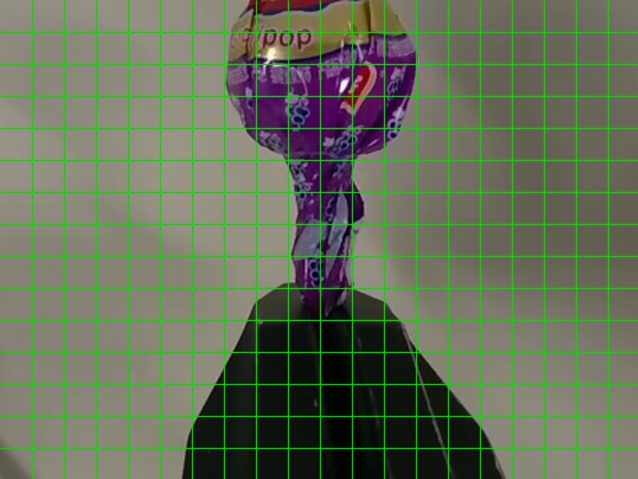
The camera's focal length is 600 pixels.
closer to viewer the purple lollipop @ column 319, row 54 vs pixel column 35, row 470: The purple lollipop @ column 319, row 54
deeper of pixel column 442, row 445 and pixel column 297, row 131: Pixel column 297, row 131
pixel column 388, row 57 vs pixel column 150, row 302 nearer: Pixel column 388, row 57
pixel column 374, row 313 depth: 83 millimeters
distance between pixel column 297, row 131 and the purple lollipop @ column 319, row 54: 11 millimeters
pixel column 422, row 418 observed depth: 66 millimeters
